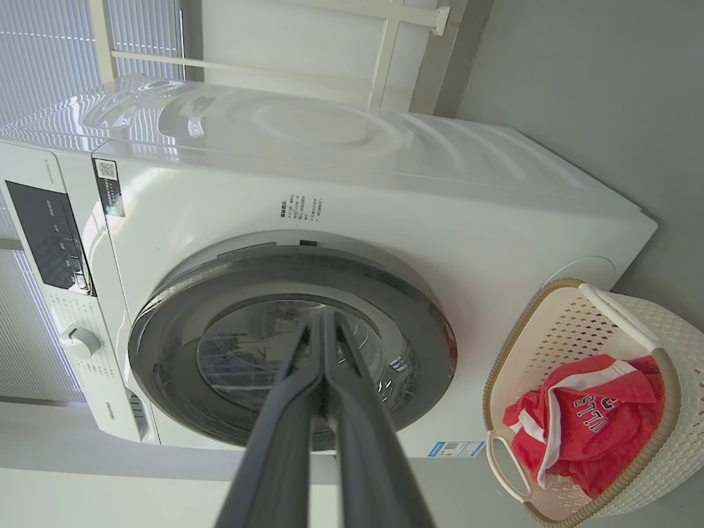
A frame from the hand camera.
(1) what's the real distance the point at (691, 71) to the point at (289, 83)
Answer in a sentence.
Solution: The estimated distance from the point at (289, 83) to the point at (691, 71) is 110.0 cm.
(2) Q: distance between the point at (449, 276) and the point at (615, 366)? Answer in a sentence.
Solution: From the point at (449, 276) to the point at (615, 366) it is 23.4 cm.
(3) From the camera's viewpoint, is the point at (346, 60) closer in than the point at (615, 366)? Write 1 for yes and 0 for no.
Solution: 0
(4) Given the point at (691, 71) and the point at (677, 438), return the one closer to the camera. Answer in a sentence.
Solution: In the depth comparison of the point at (691, 71) and the point at (677, 438), the closer one is the point at (677, 438).
